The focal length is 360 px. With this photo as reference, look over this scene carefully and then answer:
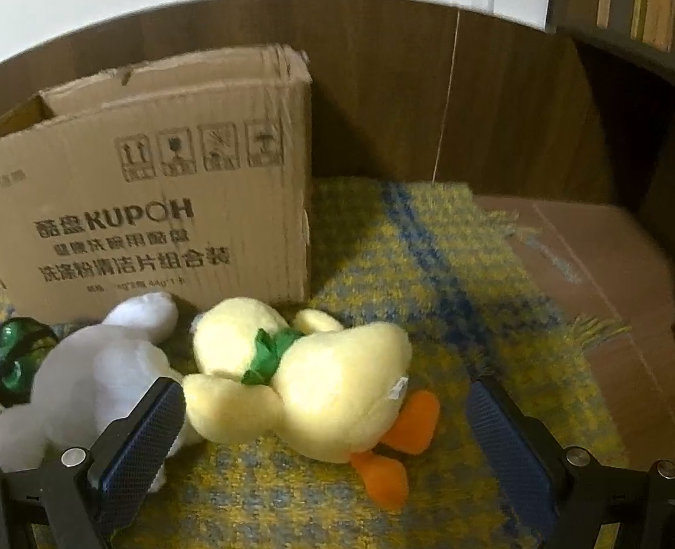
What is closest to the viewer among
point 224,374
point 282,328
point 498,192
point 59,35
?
point 224,374

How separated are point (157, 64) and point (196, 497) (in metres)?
0.310

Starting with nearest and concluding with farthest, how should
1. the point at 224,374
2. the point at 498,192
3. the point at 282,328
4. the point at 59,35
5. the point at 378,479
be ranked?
the point at 378,479 < the point at 224,374 < the point at 282,328 < the point at 59,35 < the point at 498,192

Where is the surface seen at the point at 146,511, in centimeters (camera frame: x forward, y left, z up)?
(13.9, 9.8, -12.2)

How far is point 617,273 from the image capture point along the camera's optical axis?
315 millimetres

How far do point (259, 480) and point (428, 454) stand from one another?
90mm

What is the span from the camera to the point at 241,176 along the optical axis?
0.567ft

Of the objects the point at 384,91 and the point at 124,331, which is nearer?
the point at 124,331

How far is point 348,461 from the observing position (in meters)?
0.145

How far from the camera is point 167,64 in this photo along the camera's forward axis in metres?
0.240

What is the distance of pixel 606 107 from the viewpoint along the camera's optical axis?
325 millimetres

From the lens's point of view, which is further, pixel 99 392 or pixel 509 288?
pixel 509 288

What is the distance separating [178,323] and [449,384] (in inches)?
7.14

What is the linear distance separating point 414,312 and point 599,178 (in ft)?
1.251

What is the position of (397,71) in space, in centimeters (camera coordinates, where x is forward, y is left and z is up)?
(29.6, -5.7, 18.7)

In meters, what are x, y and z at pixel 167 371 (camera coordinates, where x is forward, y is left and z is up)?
(0.148, 0.077, -0.044)

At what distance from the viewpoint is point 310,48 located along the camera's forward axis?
0.273 meters

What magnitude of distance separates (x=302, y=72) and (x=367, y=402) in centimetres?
15.6

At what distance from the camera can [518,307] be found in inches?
10.04

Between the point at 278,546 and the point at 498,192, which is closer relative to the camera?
the point at 278,546

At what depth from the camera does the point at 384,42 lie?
0.904 feet

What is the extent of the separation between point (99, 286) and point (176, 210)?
8.5cm

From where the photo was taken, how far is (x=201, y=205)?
7.06 inches
